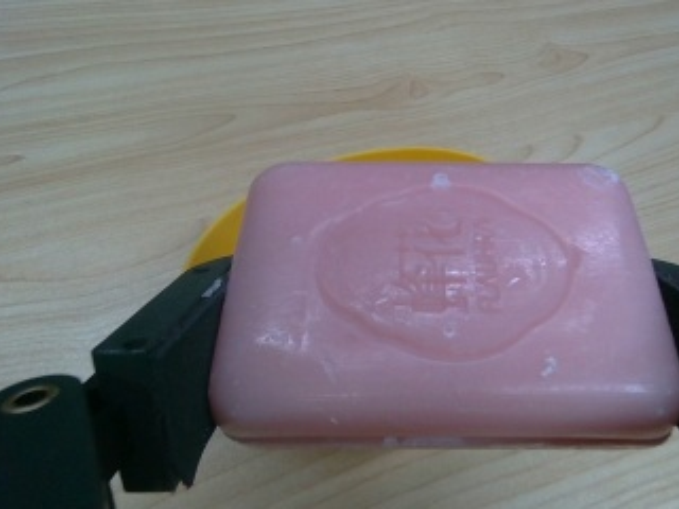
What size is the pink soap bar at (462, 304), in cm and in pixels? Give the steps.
Real size: about 7.5 cm
Edge pixels: (225, 304), (660, 304)
Size in pixels = 660 - 225 = 435 px
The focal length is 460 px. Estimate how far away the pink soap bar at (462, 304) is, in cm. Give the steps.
Depth = focal length * real size / size in pixels = 460 * 7.5 / 435 = 7.9 cm
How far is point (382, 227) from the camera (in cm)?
8.4
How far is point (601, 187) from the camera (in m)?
0.09
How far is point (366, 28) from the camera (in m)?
0.29
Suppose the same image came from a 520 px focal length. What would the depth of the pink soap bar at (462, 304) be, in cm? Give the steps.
Depth = focal length * real size / size in pixels = 520 * 7.5 / 435 = 9.0 cm
